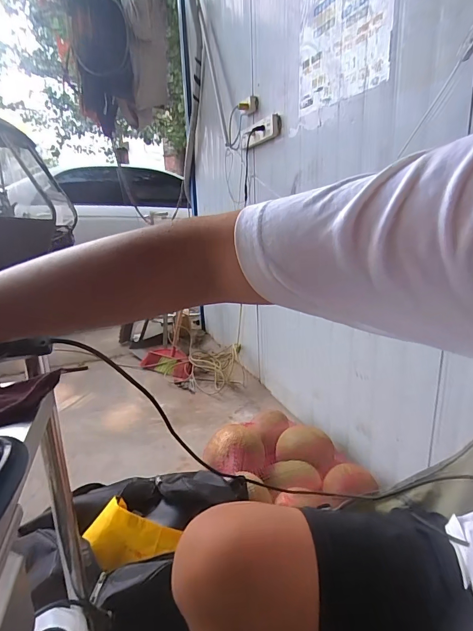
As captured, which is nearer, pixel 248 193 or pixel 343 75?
pixel 343 75

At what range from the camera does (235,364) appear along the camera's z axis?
6.690 ft

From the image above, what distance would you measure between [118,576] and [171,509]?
0.926 feet

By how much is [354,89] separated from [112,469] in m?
1.444

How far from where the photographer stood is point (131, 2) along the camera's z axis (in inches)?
82.37

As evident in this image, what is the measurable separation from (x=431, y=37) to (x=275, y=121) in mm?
652

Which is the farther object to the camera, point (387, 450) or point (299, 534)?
point (387, 450)

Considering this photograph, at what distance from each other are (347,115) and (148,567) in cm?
113.8

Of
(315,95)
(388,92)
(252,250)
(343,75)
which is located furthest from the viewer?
(315,95)

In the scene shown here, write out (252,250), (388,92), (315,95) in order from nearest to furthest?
(252,250) < (388,92) < (315,95)

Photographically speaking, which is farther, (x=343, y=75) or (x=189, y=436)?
(x=189, y=436)

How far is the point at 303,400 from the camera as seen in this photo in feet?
4.631

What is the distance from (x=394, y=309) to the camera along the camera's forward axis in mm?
246

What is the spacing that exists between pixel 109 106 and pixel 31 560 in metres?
2.549

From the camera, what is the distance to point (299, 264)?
23.7 centimetres

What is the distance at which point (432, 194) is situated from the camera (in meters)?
0.201

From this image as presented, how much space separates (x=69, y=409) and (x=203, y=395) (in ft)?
2.092

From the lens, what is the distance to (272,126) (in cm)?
133.0

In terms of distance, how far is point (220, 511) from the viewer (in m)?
0.417

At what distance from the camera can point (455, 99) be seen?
2.280 feet

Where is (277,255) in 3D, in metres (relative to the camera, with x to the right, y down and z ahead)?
(0.027, -0.040, 0.241)

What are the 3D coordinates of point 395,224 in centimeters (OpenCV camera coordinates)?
(9.3, -5.3, 21.4)

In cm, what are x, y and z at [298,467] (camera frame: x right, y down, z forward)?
(18.1, 44.4, 107.1)
